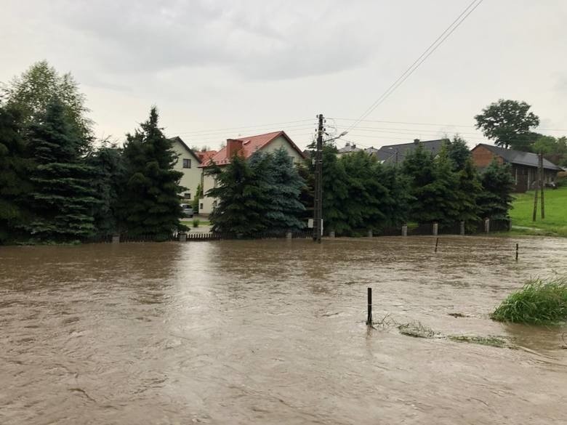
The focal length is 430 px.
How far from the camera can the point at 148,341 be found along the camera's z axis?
274 inches

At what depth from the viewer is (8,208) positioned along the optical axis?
20266 mm

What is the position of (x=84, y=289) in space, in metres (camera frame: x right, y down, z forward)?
(-5.20, 2.01, 11.20)

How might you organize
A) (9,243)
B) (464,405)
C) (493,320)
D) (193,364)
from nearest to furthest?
(464,405) < (193,364) < (493,320) < (9,243)

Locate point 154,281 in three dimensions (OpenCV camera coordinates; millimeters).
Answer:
(-3807, 2037, 12641)

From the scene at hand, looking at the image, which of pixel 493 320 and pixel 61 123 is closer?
pixel 493 320

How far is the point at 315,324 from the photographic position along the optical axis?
26.8 ft

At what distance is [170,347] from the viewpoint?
666cm

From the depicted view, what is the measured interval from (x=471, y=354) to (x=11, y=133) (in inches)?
877

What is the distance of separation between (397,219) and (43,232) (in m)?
26.3

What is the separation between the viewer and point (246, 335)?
7.37 m

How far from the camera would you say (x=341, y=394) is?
16.6 ft

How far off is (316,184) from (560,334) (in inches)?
807

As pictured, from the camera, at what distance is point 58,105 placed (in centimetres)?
2177

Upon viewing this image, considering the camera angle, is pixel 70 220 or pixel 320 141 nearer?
pixel 70 220

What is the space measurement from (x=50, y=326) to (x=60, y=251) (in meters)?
13.3

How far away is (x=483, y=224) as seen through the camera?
40594mm

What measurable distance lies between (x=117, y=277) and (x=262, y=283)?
450 cm

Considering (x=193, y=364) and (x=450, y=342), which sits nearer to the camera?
(x=193, y=364)

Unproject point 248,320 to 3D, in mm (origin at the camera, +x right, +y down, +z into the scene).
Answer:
(-686, 2107, 8336)

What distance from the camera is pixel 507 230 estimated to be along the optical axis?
40531mm

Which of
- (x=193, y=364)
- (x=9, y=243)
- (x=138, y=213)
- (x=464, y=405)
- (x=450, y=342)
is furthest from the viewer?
(x=138, y=213)

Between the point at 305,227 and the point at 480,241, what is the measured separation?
12.7 meters
